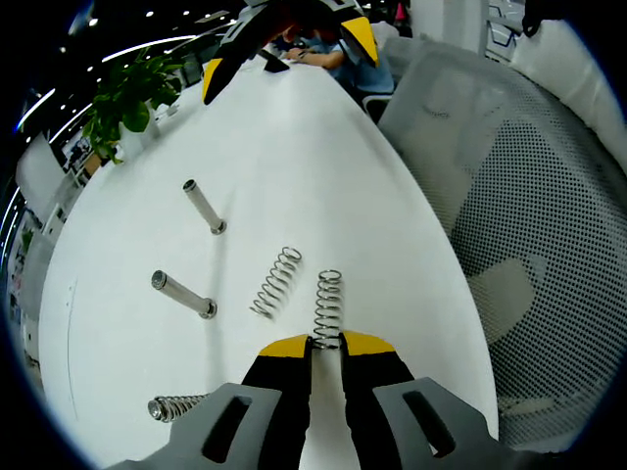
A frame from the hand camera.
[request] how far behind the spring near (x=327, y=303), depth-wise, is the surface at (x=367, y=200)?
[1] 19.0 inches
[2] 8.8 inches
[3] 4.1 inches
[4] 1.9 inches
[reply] [4]
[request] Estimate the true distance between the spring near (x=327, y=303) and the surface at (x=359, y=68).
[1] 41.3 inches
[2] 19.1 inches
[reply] [1]
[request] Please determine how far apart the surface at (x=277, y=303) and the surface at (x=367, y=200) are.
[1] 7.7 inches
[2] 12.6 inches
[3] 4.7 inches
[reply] [3]
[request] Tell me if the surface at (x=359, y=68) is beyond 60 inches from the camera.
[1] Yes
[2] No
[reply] [2]
